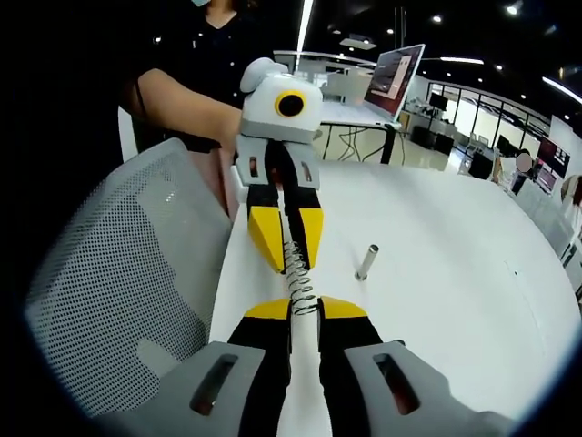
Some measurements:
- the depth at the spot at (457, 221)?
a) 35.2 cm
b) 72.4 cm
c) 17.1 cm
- a
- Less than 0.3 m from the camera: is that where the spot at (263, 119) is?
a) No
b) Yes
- b
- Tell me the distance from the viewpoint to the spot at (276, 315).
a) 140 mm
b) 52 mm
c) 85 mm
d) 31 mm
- c
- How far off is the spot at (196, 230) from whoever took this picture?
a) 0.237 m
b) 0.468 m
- a
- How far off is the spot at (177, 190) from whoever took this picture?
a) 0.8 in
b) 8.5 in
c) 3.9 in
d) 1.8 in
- b
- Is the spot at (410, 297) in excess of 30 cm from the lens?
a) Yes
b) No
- b
